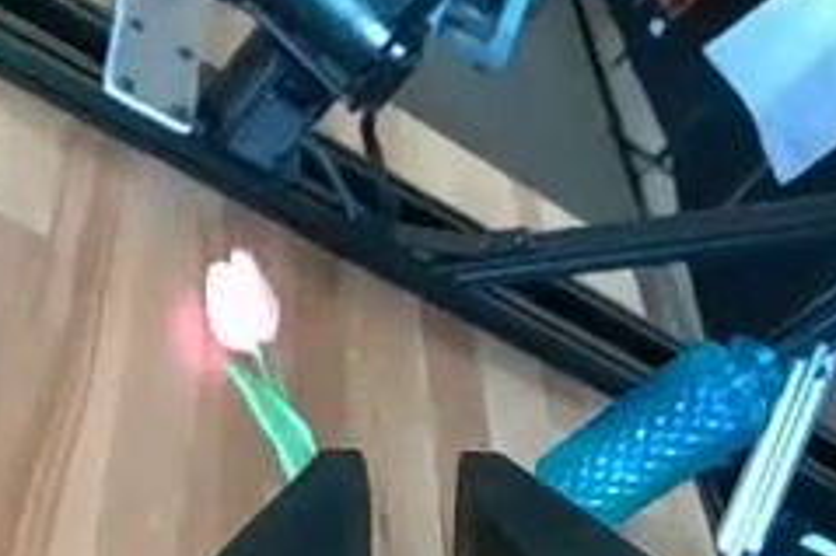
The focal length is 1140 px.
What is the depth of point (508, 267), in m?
0.653
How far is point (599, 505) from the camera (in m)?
0.608
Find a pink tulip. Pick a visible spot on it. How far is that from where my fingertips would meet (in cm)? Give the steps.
Where the fingertips would meet: pixel (424, 512), depth ≈ 11.0 cm
Pink tulip: pixel (236, 291), depth ≈ 52.5 cm
Forward = object depth - fingertip depth = 52.5 - 11.0 = 41.5 cm
Right of the fingertips ≈ -4.8 cm
Down from the fingertips ≈ -2.9 cm
Distance = sqrt(forward^2 + right^2 + down^2) = sqrt(41.5^2 + (-4.8)^2 + (-2.9)^2) = 41.9 cm
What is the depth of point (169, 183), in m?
0.582
